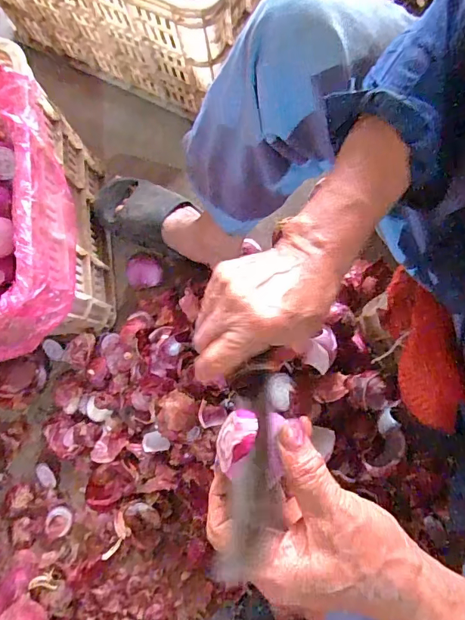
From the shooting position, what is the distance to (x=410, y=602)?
232 mm

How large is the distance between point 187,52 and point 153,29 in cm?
5.9

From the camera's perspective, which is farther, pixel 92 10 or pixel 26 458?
pixel 26 458

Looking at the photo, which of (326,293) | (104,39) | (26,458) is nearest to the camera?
(326,293)

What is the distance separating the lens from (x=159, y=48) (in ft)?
2.117

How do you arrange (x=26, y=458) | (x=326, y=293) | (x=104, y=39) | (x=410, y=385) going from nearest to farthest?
(x=326, y=293) < (x=410, y=385) < (x=104, y=39) < (x=26, y=458)

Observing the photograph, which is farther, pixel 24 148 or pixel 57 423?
pixel 57 423

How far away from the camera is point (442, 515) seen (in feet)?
2.167

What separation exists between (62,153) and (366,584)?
631 millimetres

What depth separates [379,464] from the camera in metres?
0.639

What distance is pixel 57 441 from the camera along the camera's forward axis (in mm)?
725

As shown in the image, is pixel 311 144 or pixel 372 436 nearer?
pixel 311 144

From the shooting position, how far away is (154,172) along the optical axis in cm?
82.6

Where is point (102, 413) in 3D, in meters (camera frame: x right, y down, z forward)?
(-0.214, 0.168, 0.736)

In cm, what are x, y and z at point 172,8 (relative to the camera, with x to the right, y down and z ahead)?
(-7.8, -39.9, 53.5)

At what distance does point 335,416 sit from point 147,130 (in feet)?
2.107

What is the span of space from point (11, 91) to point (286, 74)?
0.347 m

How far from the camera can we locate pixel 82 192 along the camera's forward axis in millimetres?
698

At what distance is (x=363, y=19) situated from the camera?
1.074 feet

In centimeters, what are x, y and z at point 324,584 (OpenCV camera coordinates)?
(5.0, 14.3, 23.4)

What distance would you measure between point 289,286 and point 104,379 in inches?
21.10

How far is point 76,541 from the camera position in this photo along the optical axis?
730 millimetres

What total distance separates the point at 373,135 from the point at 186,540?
66.9cm
